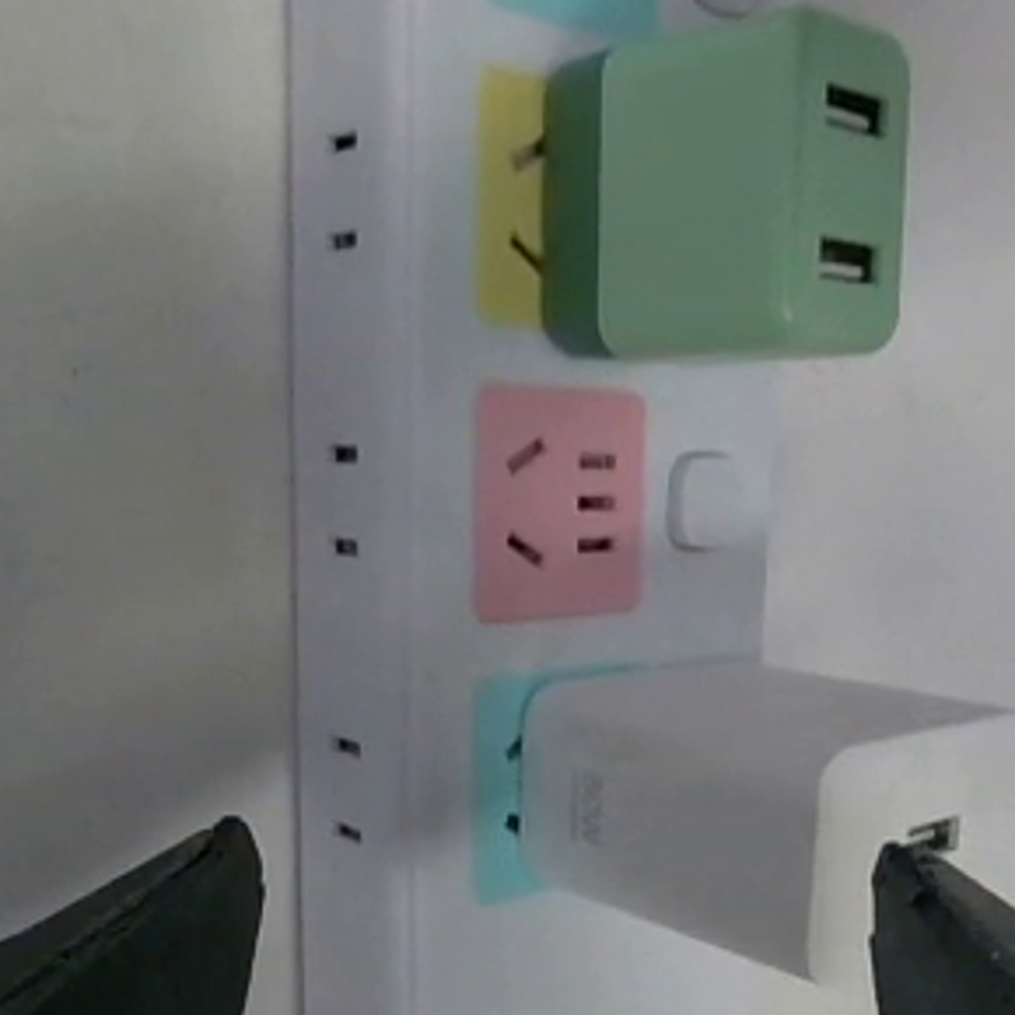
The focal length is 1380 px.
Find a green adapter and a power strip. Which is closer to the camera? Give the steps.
Green adapter: pixel (726, 180), depth ~ 17.0 cm
Power strip: pixel (523, 519), depth ~ 19.8 cm
Comparison: 17.0 < 19.8
Closer: green adapter
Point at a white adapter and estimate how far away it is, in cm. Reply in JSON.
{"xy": [715, 799], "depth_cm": 17.8}
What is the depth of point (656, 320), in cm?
18.1
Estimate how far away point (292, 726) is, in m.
0.21
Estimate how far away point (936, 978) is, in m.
0.12
